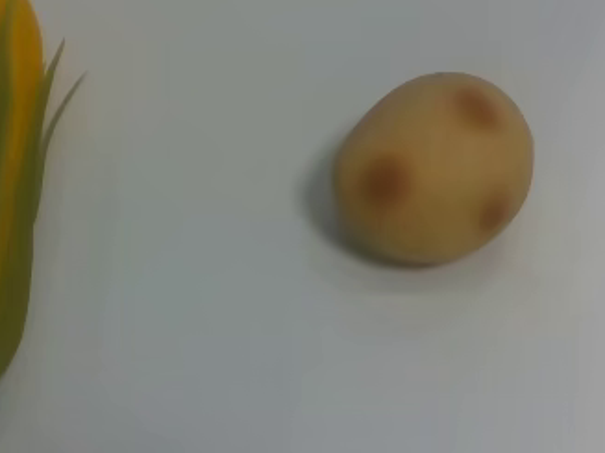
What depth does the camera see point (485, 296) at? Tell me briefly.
Point (485, 296) lies at roughly 41.3 centimetres from the camera.

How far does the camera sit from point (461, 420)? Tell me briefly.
The z-distance from the camera to point (461, 420) is 38.6 centimetres.

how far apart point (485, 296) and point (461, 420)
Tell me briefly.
From point (485, 296) to point (461, 420) it is 5.0 centimetres.

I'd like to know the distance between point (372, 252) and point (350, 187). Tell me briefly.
distance from point (372, 252) to point (350, 187) is roughly 3.9 centimetres

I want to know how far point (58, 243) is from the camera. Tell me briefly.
In this image, the depth of point (58, 243) is roughly 42.4 centimetres.

